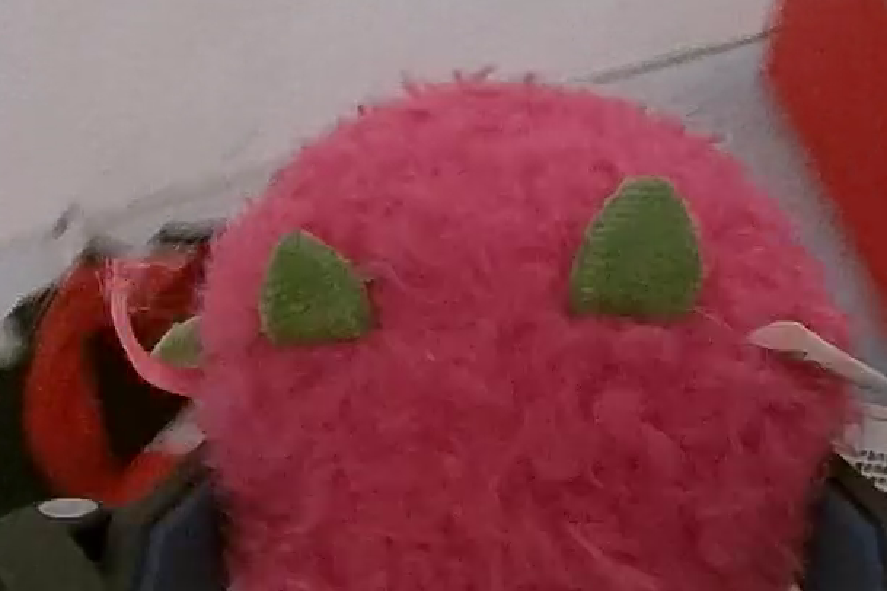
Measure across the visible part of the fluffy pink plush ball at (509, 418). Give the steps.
True size ≈ 7.2 cm
Edge pixels: (192, 368), (819, 467)
Size in the image = sqrt((819 - 192)^2 + (467 - 368)^2) = 635 px
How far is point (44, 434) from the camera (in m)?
0.291
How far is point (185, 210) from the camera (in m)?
0.382
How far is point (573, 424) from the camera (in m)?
0.108
